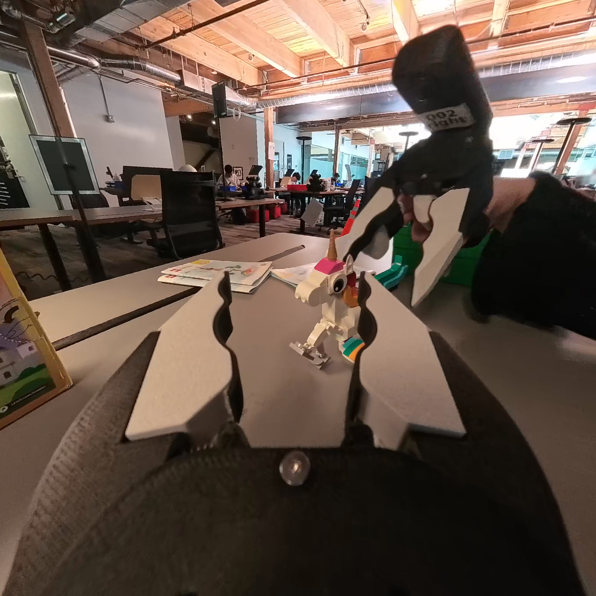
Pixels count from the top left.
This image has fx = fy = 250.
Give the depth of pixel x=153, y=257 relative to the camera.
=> Around 128 in.
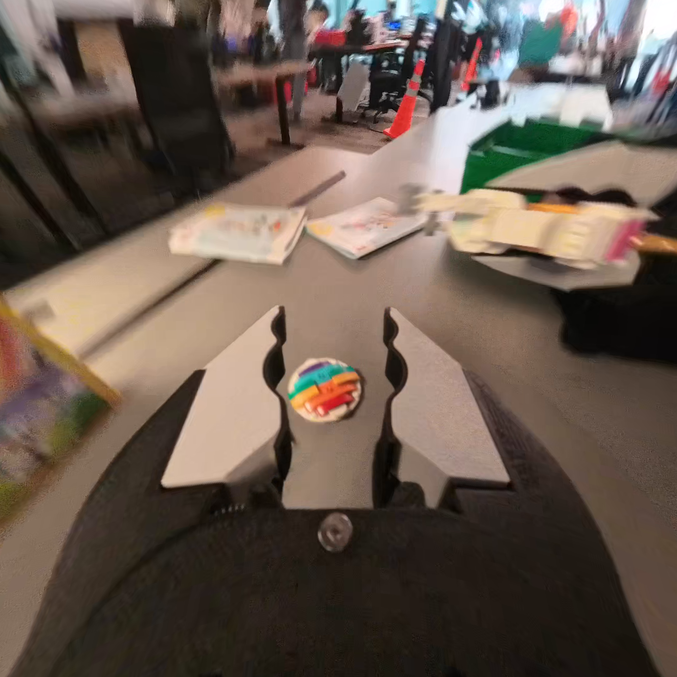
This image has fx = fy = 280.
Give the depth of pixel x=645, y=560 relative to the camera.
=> Around 7 in.
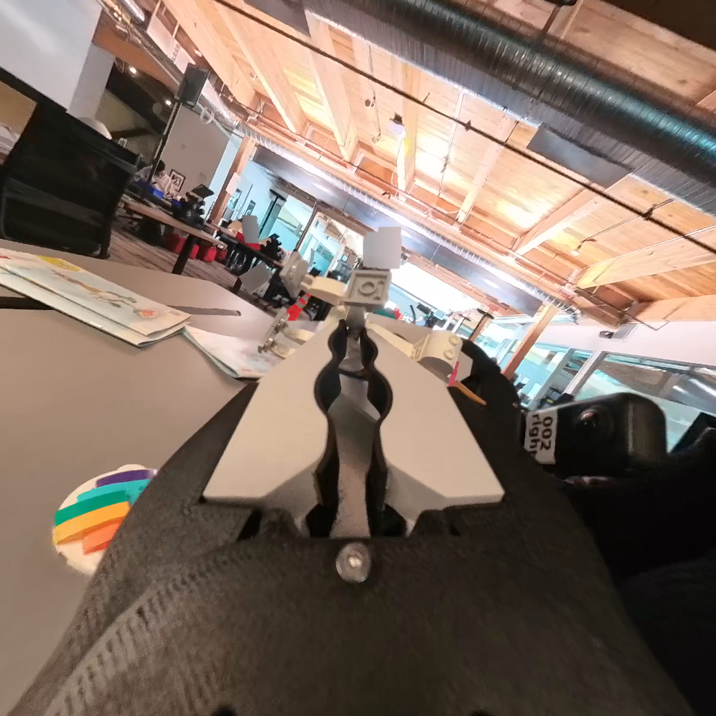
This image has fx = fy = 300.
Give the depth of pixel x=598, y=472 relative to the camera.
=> Around 7 in.
